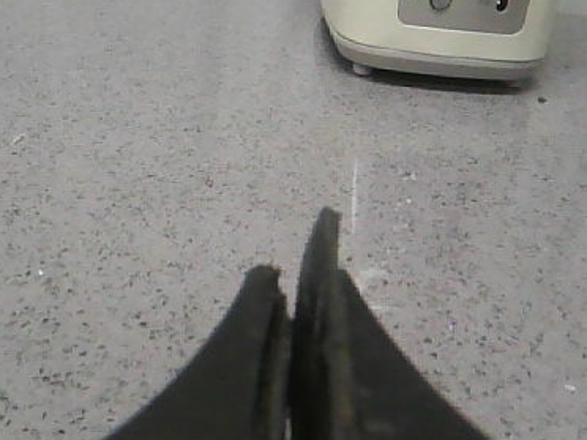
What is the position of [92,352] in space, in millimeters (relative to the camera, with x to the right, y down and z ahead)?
(-66, 43, 261)

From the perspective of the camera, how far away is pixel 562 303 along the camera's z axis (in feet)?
1.022

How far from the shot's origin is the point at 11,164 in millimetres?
369

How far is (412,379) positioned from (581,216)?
1.048ft

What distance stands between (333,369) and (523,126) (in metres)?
0.417

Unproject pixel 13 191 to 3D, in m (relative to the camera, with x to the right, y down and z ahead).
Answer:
(-0.124, -0.013, 0.348)

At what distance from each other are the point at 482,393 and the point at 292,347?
0.174 meters

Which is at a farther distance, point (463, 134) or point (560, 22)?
point (560, 22)

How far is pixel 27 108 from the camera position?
430 mm

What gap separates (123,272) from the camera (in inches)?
11.88

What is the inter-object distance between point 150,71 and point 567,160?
26.2cm

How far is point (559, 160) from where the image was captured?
17.10 inches

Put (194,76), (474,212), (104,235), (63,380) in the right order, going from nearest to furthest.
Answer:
(63,380) < (104,235) < (474,212) < (194,76)

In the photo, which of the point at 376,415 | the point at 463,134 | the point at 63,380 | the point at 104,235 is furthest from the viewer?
the point at 463,134

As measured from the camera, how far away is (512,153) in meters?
0.435

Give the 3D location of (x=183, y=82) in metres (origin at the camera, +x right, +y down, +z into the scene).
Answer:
(-0.069, -0.087, 0.486)

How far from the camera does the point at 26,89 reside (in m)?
0.452

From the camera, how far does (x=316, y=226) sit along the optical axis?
153mm

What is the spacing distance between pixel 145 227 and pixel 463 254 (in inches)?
5.35

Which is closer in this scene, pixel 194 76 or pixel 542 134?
pixel 542 134

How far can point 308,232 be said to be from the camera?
34.0 centimetres

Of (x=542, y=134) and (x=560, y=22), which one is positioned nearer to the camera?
(x=542, y=134)

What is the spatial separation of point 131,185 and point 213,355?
28.5 cm
